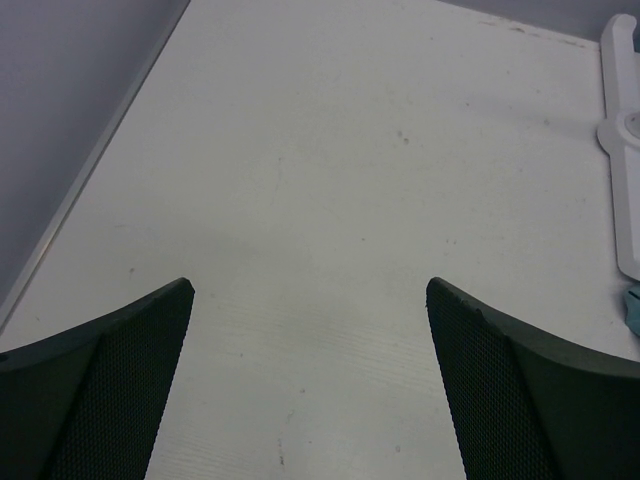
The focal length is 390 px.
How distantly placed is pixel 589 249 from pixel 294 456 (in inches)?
14.11

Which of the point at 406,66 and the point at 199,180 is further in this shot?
the point at 406,66

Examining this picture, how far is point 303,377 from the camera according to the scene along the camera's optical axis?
338 millimetres

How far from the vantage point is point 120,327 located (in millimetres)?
96

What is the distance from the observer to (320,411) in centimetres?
33.0

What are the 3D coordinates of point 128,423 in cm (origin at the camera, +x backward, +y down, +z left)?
(-9.9, 4.6, 5.1)

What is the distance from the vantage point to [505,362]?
3.49 inches

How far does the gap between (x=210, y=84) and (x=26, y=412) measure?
0.44 metres

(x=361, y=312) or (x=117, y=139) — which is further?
(x=117, y=139)

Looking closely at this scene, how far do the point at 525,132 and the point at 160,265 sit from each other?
0.43 m

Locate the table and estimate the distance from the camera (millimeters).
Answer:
[540,160], 443 millimeters

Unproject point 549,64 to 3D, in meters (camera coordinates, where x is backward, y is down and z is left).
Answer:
(-0.501, -0.232, -0.290)

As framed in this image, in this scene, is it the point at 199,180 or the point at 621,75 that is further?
the point at 621,75

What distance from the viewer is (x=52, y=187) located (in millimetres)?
394

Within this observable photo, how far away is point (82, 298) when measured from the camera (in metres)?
0.35

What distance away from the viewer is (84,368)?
0.08 m

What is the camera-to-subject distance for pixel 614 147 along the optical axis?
443 mm

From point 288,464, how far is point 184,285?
241 mm
